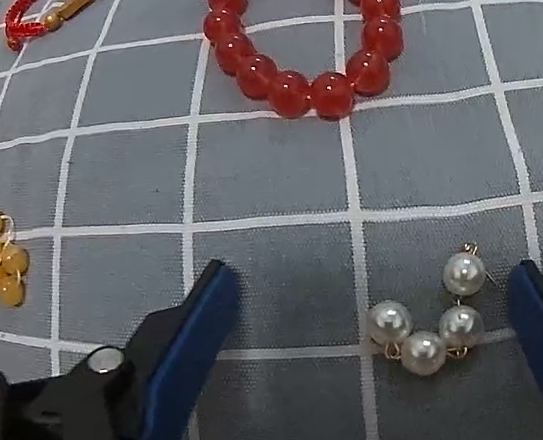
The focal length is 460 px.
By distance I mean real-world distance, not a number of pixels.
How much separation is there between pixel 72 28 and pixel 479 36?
16.9 cm

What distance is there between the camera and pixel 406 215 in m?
0.123

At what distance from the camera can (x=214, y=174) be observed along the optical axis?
0.462 ft

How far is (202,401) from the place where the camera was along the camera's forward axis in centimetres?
12.3

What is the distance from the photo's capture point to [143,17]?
17.1 cm

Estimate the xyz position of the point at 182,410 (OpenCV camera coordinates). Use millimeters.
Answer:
(-19, 37, 84)

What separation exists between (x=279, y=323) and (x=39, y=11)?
0.191 metres

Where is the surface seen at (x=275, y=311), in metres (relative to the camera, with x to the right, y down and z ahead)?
(0.001, 0.025, 0.125)

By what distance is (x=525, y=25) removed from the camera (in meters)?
0.129

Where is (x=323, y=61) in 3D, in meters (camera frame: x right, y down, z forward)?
(0.016, -0.052, 0.145)

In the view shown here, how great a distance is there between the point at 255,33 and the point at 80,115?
7.3 cm

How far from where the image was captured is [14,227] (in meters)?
0.153

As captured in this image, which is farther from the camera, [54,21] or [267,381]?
[54,21]

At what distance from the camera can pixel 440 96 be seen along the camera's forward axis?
0.130 metres

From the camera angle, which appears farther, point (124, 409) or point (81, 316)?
point (81, 316)

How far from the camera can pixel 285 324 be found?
0.403ft

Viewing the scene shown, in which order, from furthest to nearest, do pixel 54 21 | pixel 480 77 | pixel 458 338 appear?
pixel 54 21, pixel 480 77, pixel 458 338

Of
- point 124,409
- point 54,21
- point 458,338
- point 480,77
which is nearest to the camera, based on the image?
point 124,409

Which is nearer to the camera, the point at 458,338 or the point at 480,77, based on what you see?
the point at 458,338

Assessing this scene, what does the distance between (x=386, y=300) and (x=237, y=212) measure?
4.9 centimetres

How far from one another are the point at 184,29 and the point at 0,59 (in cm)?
10.5

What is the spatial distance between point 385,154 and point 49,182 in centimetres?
11.8

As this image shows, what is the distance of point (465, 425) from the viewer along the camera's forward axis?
10.4 cm
